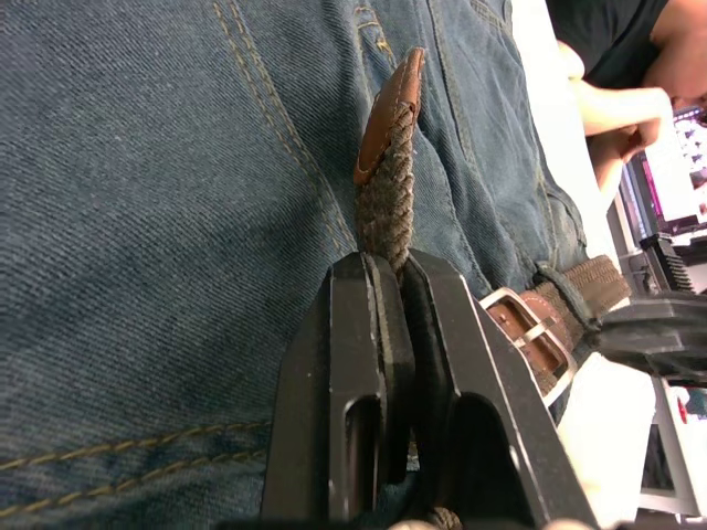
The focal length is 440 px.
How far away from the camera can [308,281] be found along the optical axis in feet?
0.378

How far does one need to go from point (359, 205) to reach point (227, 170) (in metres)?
0.033

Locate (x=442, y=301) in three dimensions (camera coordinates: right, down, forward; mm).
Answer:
(14, 6, 69)

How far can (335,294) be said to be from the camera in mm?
72

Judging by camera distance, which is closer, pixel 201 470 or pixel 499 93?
pixel 201 470

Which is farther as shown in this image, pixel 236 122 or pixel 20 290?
pixel 236 122

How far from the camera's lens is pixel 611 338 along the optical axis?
173 millimetres

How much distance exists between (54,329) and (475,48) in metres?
0.309

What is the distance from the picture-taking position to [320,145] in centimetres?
13.3

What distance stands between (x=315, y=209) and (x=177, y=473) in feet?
0.240

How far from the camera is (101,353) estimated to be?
0.244 feet

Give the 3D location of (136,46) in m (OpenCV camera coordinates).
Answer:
(-0.048, -0.048, 0.096)

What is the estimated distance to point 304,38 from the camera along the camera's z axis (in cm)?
13.7

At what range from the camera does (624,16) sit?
86.7 centimetres

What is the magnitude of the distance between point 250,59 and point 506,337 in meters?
0.103

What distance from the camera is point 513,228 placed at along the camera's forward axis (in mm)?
261

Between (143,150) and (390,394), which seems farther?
(143,150)

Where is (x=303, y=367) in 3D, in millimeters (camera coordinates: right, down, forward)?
(-7, 15, 62)

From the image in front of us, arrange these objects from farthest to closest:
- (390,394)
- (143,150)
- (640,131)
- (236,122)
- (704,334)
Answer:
1. (640,131)
2. (704,334)
3. (236,122)
4. (143,150)
5. (390,394)

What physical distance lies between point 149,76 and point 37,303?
0.181 feet

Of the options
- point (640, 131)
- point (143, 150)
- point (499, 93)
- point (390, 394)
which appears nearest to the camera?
point (390, 394)

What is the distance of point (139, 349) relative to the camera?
7.9 centimetres

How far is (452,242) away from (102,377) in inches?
5.73
